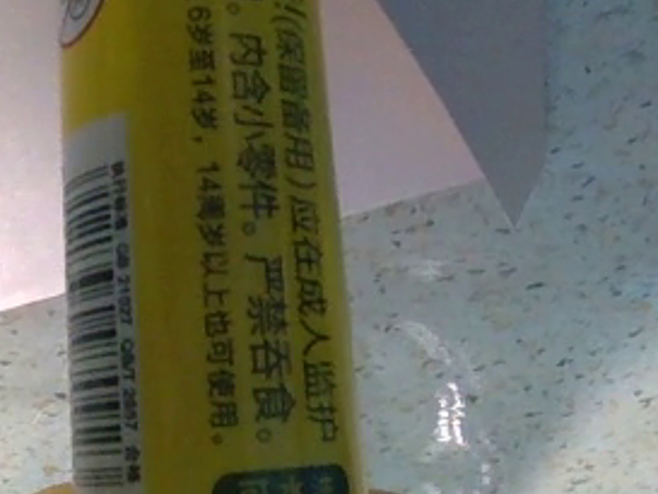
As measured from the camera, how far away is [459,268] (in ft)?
0.621

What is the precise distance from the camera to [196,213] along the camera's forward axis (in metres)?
0.075

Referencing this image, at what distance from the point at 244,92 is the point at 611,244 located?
13.0 cm

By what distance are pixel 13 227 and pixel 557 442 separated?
16.4cm

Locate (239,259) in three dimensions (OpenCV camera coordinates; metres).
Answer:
(-0.007, 0.001, 0.076)

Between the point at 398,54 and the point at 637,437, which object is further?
the point at 637,437

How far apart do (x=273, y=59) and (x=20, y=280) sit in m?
0.101

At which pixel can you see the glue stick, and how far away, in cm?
(208,136), 7.6 cm

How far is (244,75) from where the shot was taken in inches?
3.07

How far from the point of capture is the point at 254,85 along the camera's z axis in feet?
0.257

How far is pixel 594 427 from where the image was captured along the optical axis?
0.257 metres

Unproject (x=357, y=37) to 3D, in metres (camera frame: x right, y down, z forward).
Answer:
(0.004, -0.031, 0.137)

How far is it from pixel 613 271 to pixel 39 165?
0.389 feet

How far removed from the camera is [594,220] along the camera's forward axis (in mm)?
185

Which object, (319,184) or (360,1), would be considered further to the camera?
(360,1)

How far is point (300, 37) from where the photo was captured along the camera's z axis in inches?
3.27

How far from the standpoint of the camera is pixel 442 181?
0.549ft

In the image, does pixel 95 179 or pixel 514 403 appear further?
pixel 514 403
